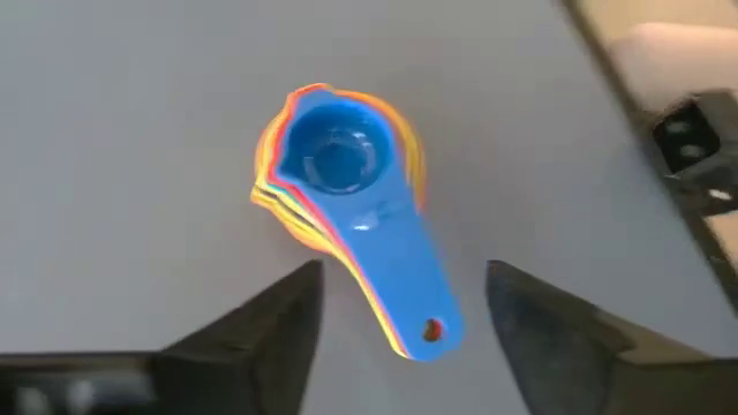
### Work out how far point [209, 304] is from the camera's viewpoint. Report lengths in mm.
209 mm

### Can you tell how far point [349, 314] is from the camera (mm)?
210 mm

### How much distance separates the camera from point [316, 281] (mm)?
94 mm

### Does point [140, 283] appear deeper in the image than point [514, 351]? Yes or no?
yes

### What's the depth to point [624, 191] (mm)?
245 mm

### need distance point [514, 351] to point [140, 283]
Report lengths in mm.
208 mm

